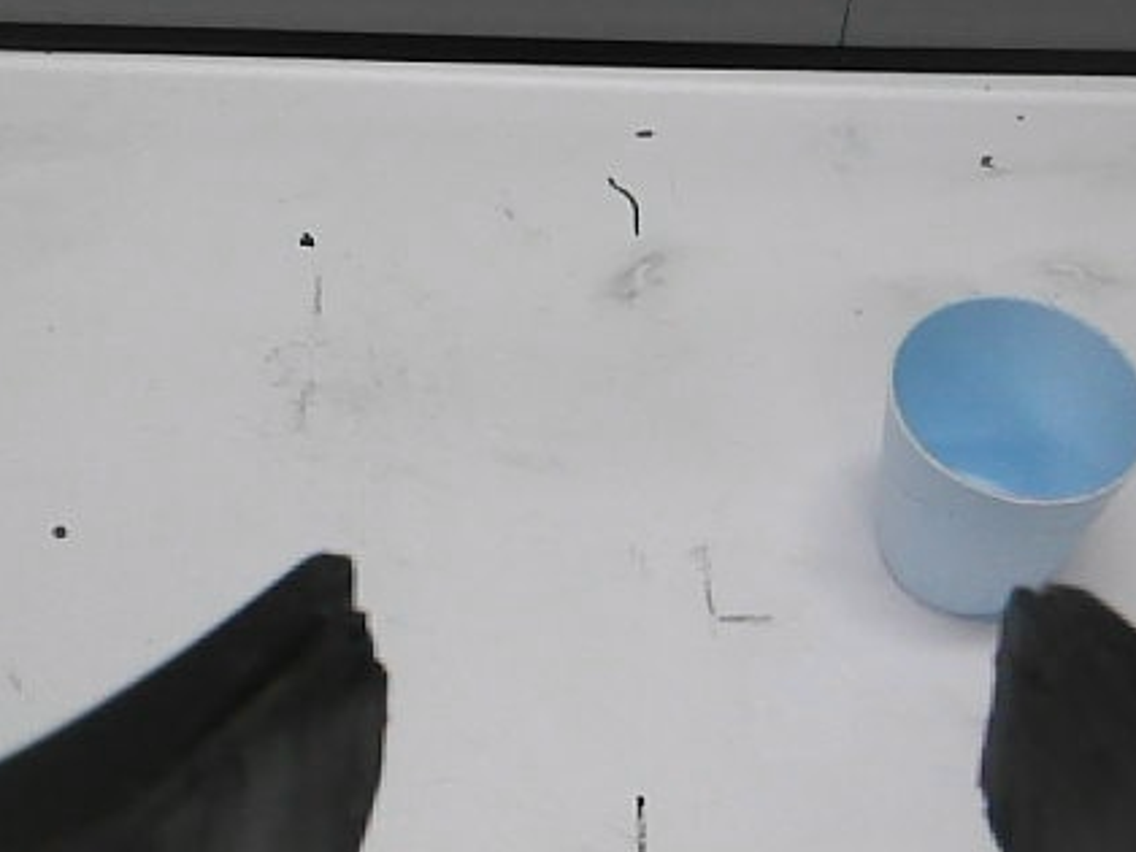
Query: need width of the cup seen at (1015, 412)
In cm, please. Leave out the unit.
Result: 7
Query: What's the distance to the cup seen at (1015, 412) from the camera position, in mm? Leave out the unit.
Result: 432
